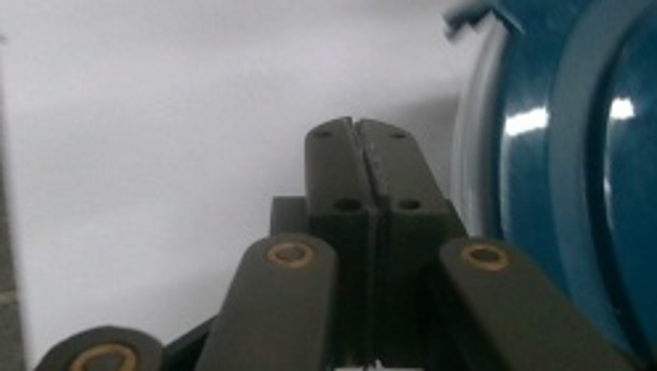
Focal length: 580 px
Say which is more distant from the camera: point (430, 213) or point (112, 364).
=> point (430, 213)
Could you estimate how far point (178, 178) is from the camera, in cm?
=> 14.8
Work out how far point (237, 218) is from the camera's viewpoint. [cm]
=> 15.0
What distance is there between point (178, 178) and point (430, 213), in cm?
=> 8.3
What's the range from the camera to point (565, 327), in cm?
=> 6.4
